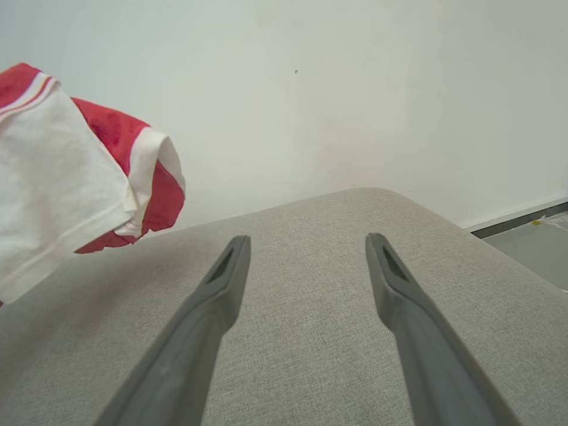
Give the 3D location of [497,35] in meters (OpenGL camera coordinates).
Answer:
(0.479, 0.404, -0.618)

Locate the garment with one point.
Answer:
[39,177]

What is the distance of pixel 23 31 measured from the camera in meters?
0.494

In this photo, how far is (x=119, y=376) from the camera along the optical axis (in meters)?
0.228

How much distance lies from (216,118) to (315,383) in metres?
0.515

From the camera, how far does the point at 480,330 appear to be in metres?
0.211

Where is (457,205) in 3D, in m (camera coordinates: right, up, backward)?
(0.482, 0.023, -0.759)

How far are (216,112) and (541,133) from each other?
33.49 inches

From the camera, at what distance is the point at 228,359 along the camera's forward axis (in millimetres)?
227

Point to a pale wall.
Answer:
(319,89)

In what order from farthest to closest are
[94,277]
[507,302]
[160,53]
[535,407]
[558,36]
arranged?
[558,36] → [160,53] → [94,277] → [507,302] → [535,407]

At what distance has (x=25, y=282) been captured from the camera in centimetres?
21.4

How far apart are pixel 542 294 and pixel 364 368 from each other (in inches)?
7.32

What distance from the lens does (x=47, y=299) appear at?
0.339m

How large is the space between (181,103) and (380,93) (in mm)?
400

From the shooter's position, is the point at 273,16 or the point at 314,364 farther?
the point at 273,16

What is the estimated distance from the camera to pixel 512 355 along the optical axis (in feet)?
0.615

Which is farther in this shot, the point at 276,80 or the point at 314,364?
the point at 276,80

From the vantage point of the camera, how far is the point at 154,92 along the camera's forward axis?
55.6 centimetres
